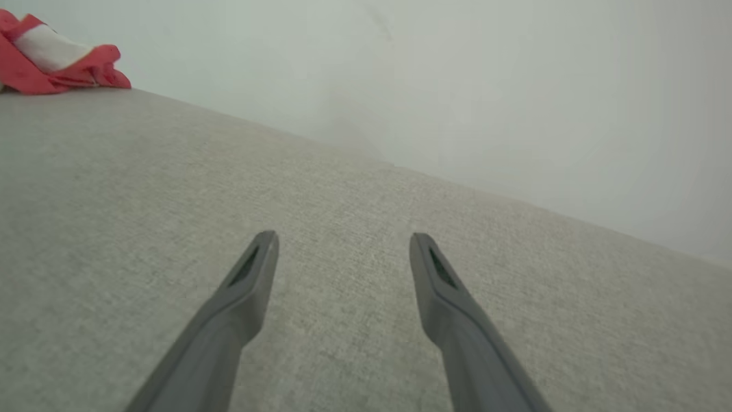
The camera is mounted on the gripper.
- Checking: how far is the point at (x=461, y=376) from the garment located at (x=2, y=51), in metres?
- 0.396 metres
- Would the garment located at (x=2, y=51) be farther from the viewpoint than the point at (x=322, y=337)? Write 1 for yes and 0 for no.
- 1
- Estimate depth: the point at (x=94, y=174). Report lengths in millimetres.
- 184 millimetres
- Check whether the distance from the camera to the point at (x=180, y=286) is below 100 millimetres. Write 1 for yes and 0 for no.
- 0
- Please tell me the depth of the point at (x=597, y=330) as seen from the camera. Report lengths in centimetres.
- 15.3 centimetres
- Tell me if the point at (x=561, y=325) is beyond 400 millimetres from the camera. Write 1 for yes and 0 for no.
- 0
